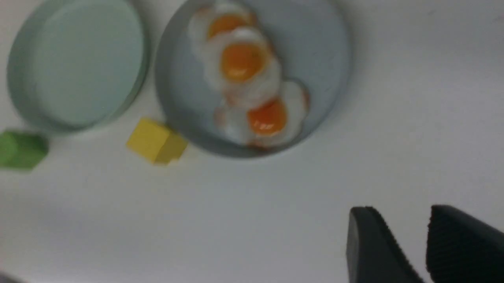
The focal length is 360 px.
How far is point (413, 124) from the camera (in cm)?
28.9
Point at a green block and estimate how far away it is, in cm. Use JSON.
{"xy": [21, 149], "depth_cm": 37.7}
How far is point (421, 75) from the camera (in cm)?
29.4
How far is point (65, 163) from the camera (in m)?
0.40
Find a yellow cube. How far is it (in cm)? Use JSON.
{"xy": [156, 140], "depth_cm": 32.5}
